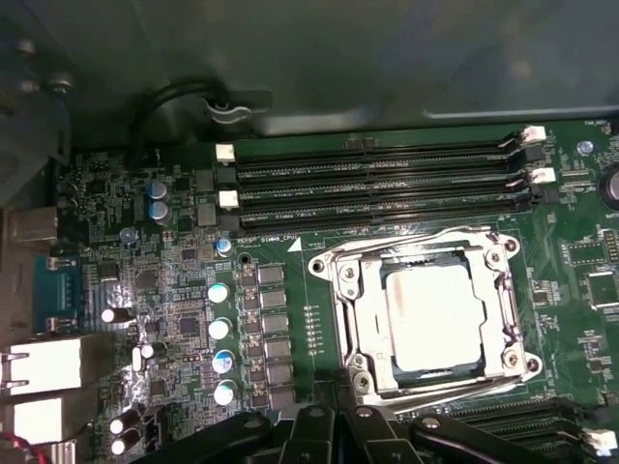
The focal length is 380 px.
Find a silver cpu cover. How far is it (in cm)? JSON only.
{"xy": [430, 335], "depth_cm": 16.5}
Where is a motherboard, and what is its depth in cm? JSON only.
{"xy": [246, 266], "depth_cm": 17.0}
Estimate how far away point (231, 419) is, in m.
0.10
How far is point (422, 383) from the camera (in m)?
0.17
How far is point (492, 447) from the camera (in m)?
0.09
